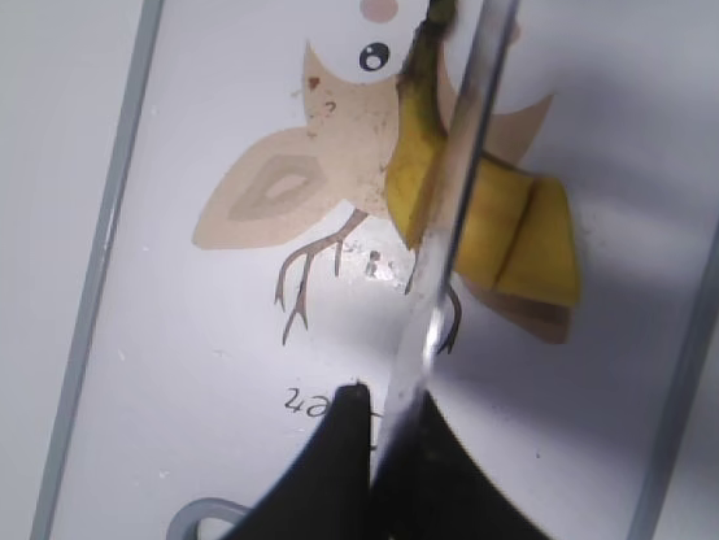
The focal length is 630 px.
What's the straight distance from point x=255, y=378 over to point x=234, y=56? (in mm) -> roughly 117 mm
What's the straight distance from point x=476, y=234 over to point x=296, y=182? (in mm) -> roughly 71 mm
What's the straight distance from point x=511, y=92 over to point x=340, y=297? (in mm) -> roughly 92 mm
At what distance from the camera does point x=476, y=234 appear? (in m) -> It's 0.193 m away.
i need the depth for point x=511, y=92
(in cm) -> Looks like 21.4 cm.
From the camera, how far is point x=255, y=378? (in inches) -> Point x=255, y=378 sits about 9.4 in away.
